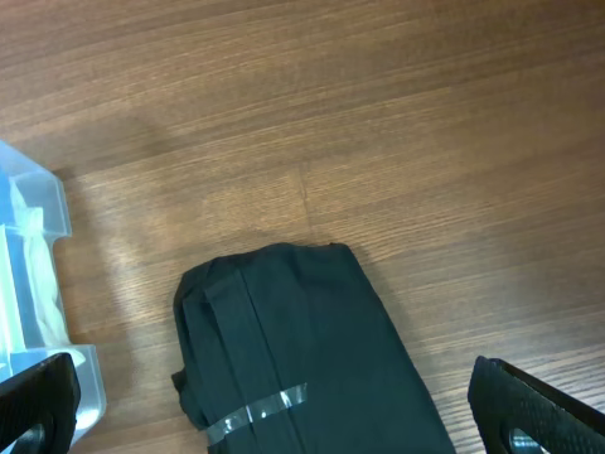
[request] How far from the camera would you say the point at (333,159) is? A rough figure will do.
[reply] 15 in or so.
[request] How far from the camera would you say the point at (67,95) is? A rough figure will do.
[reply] 15 in or so.
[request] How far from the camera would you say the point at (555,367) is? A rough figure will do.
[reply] 14 in or so.
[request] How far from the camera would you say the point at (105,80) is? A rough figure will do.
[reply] 16 in or so.
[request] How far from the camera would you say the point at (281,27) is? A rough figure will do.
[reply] 16 in or so.
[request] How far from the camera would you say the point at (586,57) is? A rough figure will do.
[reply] 15 in or so.
